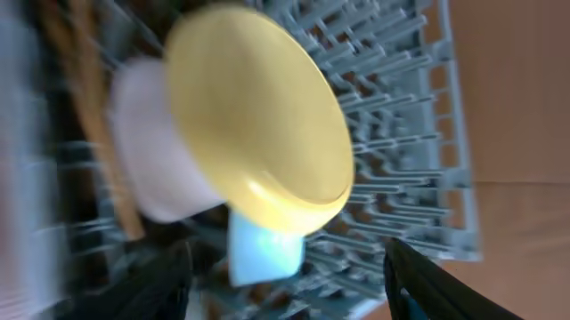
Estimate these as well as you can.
[INFO] camera-to-pixel (215, 95) distance: 14.9 centimeters
[INFO] camera-to-pixel (90, 107) distance: 23.3 centimeters
[INFO] camera-to-pixel (487, 108) distance: 46.1 centimeters
[INFO] camera-to-pixel (138, 14) distance: 26.1 centimeters
[INFO] camera-to-pixel (523, 76) distance: 42.1 centimeters
[INFO] camera-to-pixel (349, 78) distance: 41.1 centimeters
[INFO] est. distance pixel (504, 30) to pixel (523, 76): 7.6 centimeters
[INFO] pixel (504, 30) observed depth: 43.2 centimeters
